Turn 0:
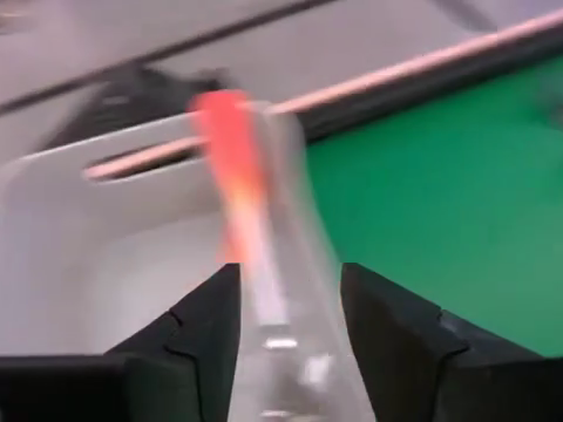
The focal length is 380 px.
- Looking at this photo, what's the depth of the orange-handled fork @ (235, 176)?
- 17.8 centimetres
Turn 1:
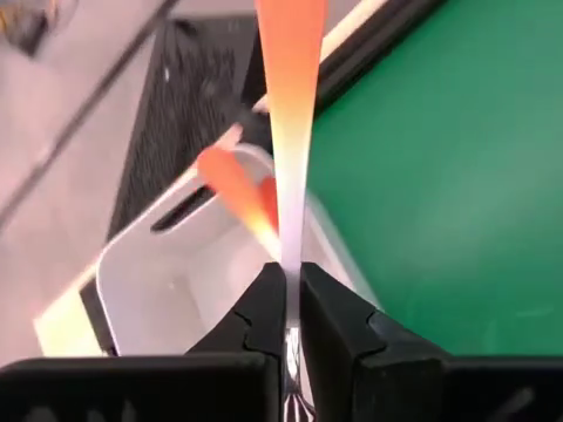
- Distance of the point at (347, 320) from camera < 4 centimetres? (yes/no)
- no
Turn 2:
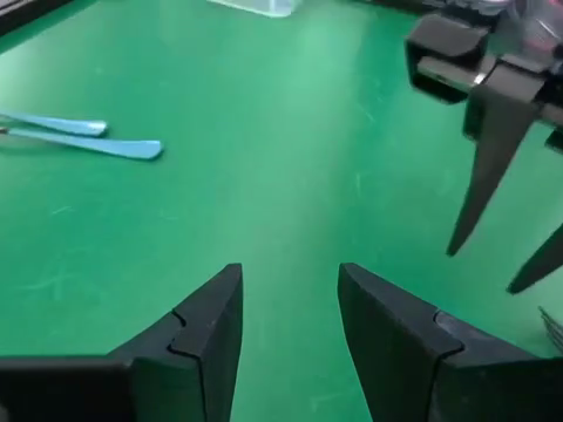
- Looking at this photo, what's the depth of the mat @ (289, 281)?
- 22.4 centimetres
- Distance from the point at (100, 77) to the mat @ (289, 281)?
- 26.6 centimetres
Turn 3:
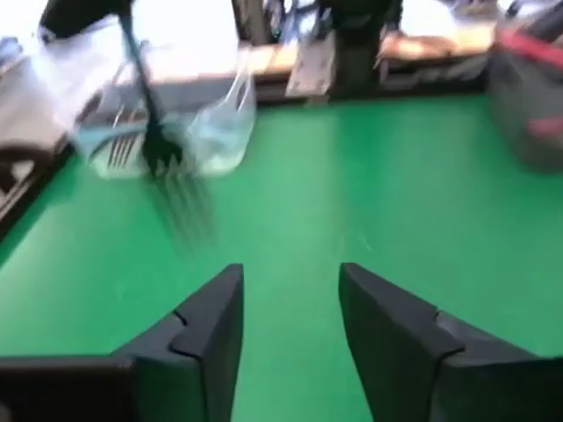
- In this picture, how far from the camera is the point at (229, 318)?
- 7.8 centimetres
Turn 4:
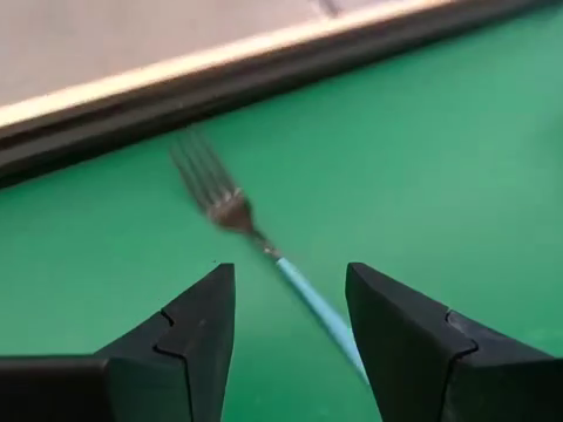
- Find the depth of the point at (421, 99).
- 25.6 centimetres
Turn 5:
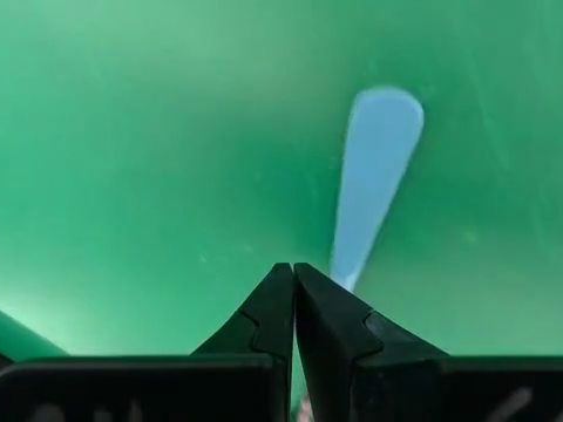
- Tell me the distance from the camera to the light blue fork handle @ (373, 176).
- 10.5 centimetres
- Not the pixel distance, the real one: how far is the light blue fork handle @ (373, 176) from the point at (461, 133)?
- 2.4 centimetres
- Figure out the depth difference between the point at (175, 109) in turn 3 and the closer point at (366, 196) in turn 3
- 14.5 centimetres
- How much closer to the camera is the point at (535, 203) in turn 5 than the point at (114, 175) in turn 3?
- 33.0 centimetres
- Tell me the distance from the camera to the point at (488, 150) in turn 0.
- 26.6 centimetres
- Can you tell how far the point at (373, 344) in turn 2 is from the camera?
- 8.4 centimetres
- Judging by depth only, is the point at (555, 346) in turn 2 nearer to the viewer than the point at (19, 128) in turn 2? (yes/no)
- yes
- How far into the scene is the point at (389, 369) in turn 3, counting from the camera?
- 7.7 centimetres
